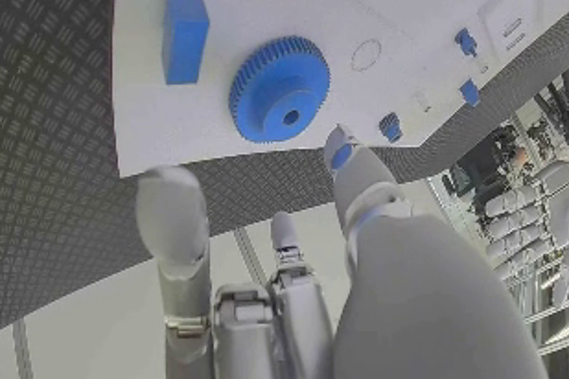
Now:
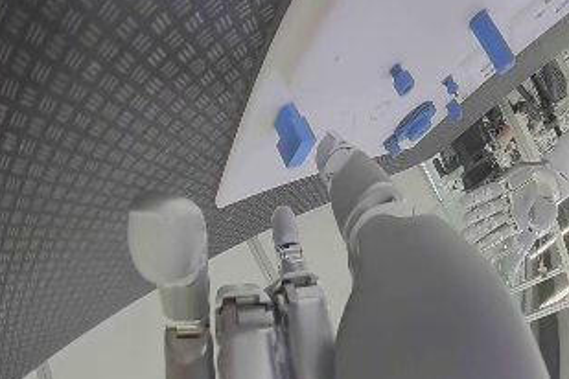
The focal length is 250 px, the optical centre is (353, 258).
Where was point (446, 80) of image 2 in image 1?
[463, 34]
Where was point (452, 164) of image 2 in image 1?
[462, 186]
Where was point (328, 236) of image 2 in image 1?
[330, 255]
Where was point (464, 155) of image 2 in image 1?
[476, 176]
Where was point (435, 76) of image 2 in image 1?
[447, 17]
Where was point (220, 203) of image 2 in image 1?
[130, 166]
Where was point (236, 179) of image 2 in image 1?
[143, 126]
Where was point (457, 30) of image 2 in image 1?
out of view
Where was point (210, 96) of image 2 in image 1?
out of view
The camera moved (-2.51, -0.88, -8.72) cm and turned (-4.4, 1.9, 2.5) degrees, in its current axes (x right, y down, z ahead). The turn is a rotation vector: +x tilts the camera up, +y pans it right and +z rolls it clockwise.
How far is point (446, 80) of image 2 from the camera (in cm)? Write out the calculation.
Same point in image 1: (463, 34)
Lens distortion: too large to triangulate
Estimated depth ≈ 24.4 cm
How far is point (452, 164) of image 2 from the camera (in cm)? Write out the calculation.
Same point in image 1: (462, 186)
Lens distortion: too large to triangulate
Estimated depth ≈ 201.7 cm
